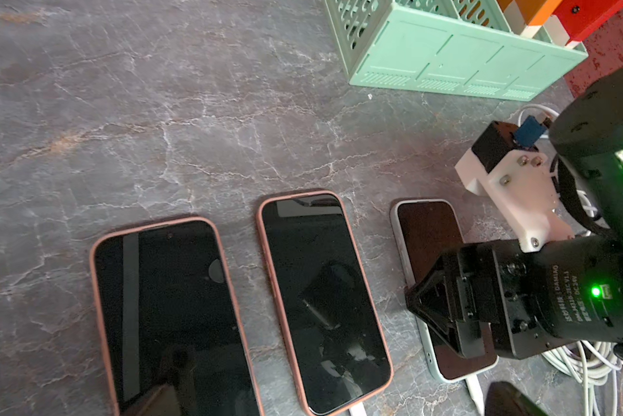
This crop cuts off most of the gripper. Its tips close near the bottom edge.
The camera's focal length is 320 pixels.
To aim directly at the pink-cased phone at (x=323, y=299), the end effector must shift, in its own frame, down.
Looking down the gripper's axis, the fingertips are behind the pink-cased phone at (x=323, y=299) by 12.9 cm.
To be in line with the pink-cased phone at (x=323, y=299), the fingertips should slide 0.6 cm to the left.
